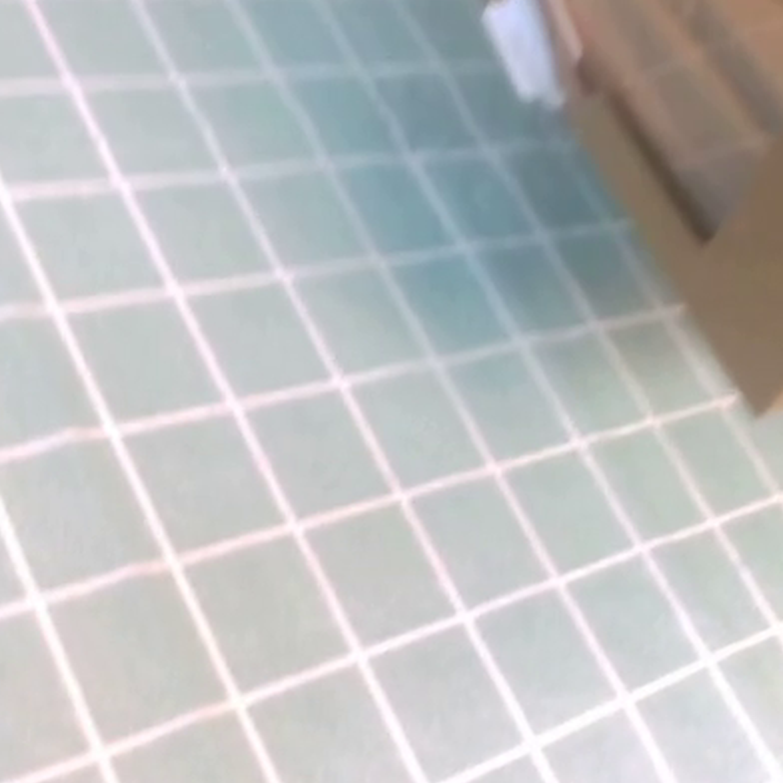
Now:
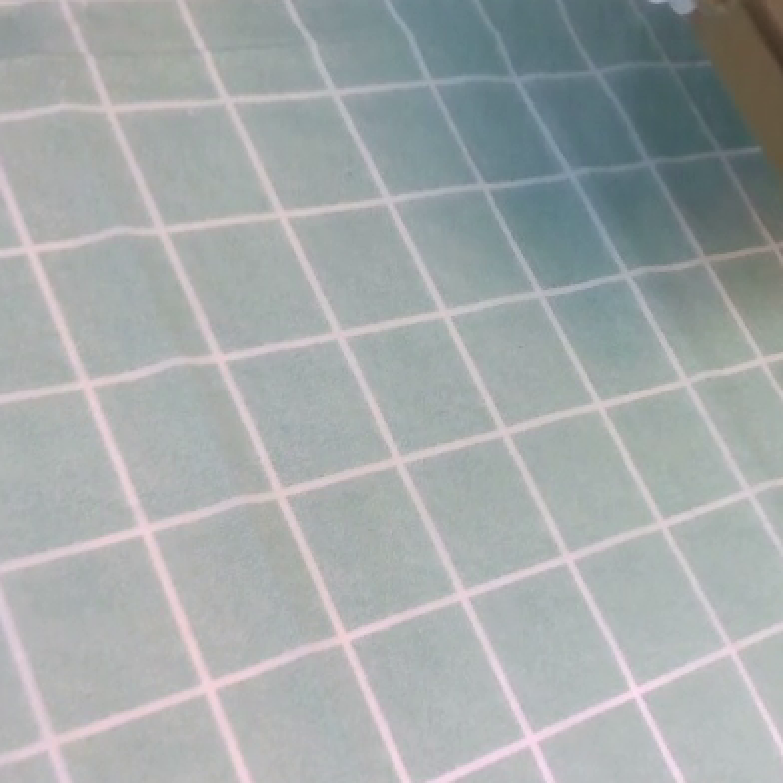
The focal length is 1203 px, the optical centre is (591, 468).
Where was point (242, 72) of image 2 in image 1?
[135, 157]
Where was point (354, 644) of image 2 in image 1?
[248, 707]
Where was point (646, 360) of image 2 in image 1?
[539, 424]
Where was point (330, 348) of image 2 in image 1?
[225, 419]
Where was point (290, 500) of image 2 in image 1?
[184, 568]
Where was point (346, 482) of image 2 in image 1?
[241, 548]
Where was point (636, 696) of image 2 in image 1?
[533, 748]
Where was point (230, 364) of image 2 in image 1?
[123, 437]
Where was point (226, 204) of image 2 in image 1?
[121, 282]
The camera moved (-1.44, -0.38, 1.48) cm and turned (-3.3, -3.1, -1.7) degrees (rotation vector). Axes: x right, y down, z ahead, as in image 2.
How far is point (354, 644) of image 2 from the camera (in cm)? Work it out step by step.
In image 1: (248, 707)
Lens distortion: small
Corrected for the turn = (248, 707) rotated by (3.3, 3.1, 1.7) degrees = (315, 624)
Parallax in x = 315 - 354 = -39 px
Pixels from centre = 315 - 591 = -276 px
Depth = (focal length × move right - pixels from centre × move ahead) / parallax = (1203 × (-1.44) - (-276) × 1.48) / (-39) = (-1732.32 - (-408.48)) / (-39) = -1323.84 / (-39) = 33.9 cm
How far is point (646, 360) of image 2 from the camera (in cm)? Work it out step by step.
In image 1: (539, 424)
Lens distortion: small
Corrected for the turn = (539, 424) rotated by (3.3, 3.1, 1.7) degrees = (606, 354)
Parallax in x = 606 - 646 = -40 px
Pixels from centre = 606 - 591 = 15 px
Depth = (focal length × move right - pixels from centre × move ahead) / parallax = (1203 × (-1.44) - 15 × 1.48) / (-40) = (-1732.32 - 22.2) / (-40) = -1754.52 / (-40) = 43.9 cm
